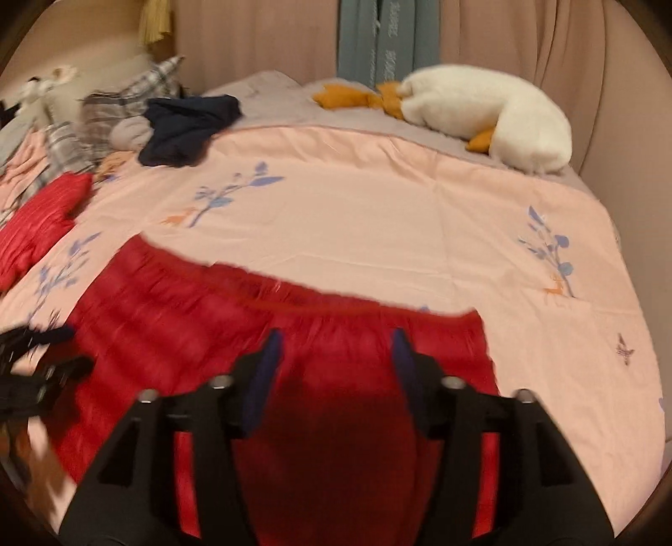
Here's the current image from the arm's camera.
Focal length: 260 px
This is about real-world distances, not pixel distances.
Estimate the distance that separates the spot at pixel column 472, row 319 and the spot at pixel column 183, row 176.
I get 0.622 meters.
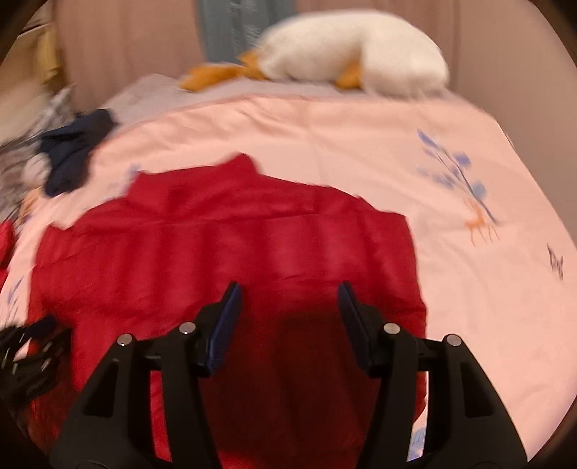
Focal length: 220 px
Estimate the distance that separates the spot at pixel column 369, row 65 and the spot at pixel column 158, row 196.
I get 0.431 meters.
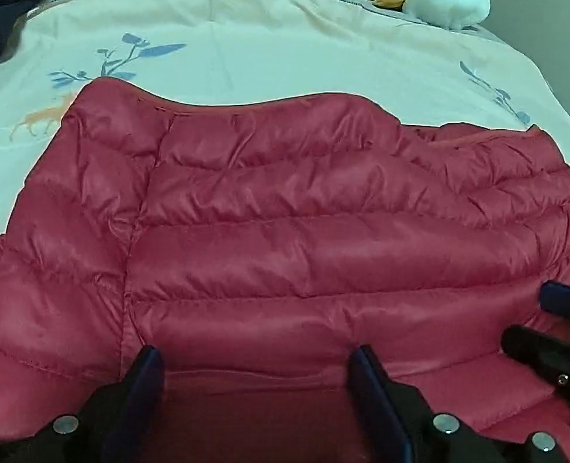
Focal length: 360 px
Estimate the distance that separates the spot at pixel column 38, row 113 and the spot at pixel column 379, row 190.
I get 0.312 meters.
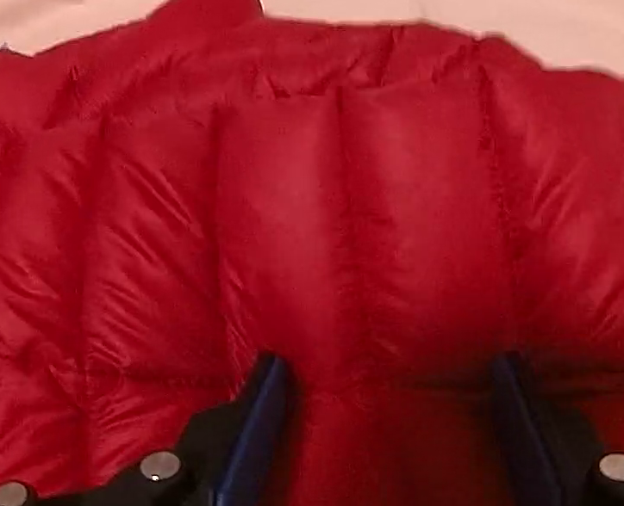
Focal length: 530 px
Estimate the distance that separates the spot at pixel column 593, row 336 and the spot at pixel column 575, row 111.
I get 0.061 meters.
